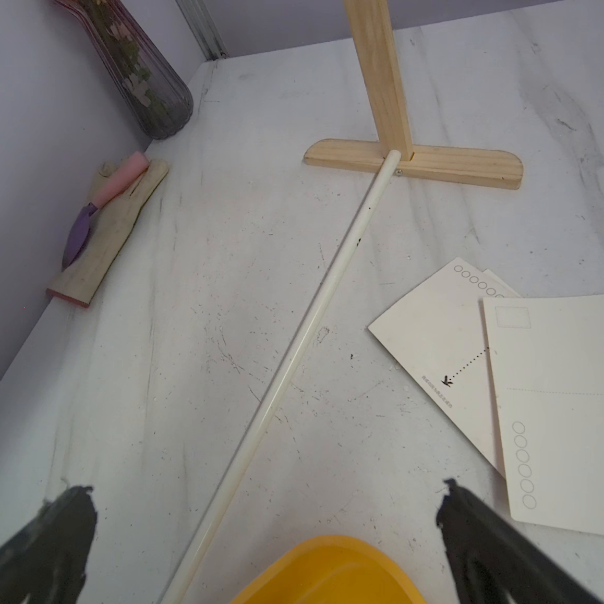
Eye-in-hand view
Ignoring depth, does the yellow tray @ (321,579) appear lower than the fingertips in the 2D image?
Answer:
yes
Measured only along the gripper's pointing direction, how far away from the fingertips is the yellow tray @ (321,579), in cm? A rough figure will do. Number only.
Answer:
7
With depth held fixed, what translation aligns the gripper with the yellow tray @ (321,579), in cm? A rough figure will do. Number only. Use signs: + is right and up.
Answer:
[3, -17]
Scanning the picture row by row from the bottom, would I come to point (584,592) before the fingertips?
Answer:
yes
